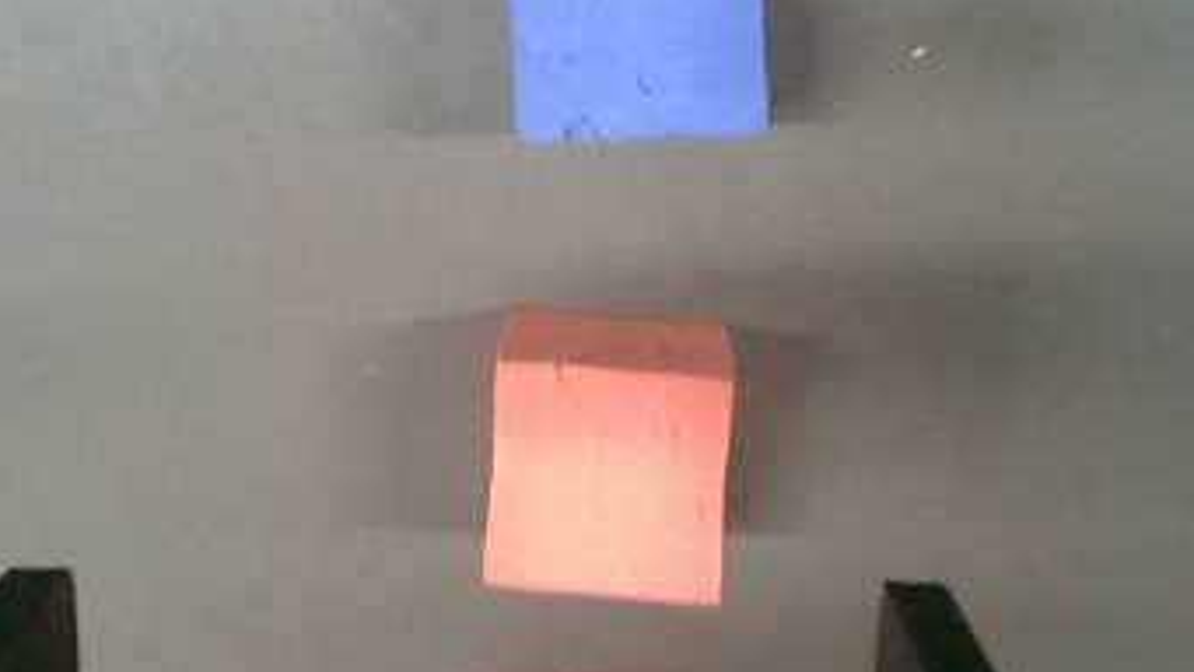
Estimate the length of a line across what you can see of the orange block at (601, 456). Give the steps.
Physical span ≈ 6.1 cm
Edge pixels: (491, 448), (728, 466)
Apparent span = √((728 - 491)² + (466 - 448)²) = 238 px
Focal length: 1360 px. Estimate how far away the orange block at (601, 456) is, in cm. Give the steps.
Depth = focal length × physical span / apparent span = 1360 × 6.1 / 238 = 34.9 cm
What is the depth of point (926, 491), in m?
0.403
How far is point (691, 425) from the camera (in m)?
0.346
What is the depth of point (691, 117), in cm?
33.3
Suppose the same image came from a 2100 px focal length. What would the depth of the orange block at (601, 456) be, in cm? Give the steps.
Depth = focal length × physical span / apparent span = 2100 × 6.1 / 238 = 53.8 cm
